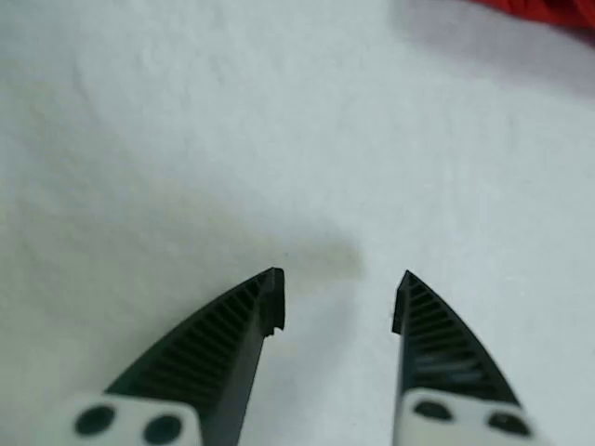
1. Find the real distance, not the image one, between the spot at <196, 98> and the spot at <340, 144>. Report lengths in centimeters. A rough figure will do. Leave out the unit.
5
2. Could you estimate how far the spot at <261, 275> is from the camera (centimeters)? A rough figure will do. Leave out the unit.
12
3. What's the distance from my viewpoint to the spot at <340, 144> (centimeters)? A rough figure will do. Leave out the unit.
14
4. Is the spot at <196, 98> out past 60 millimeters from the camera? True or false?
True
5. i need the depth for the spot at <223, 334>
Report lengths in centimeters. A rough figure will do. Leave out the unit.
10
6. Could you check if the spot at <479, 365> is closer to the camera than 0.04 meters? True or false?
False
